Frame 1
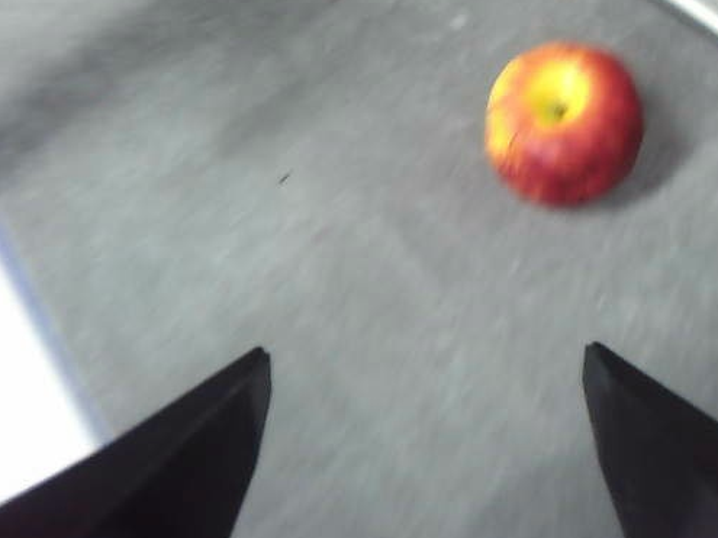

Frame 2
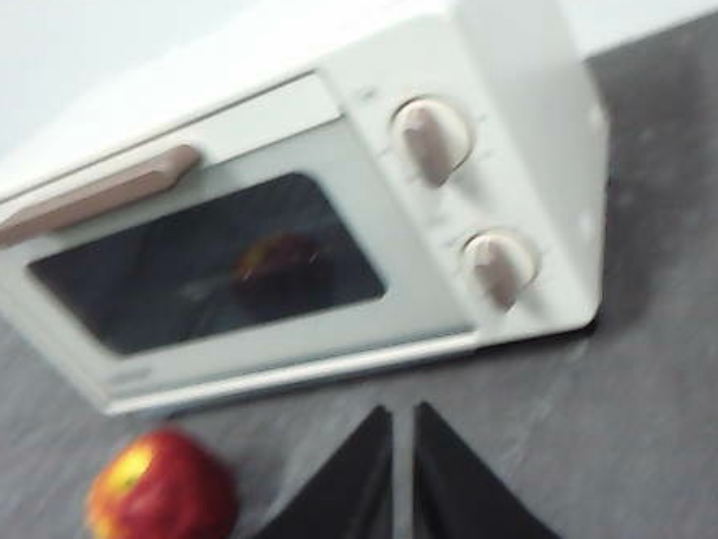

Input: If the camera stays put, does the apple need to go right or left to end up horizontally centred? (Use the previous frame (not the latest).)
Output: left
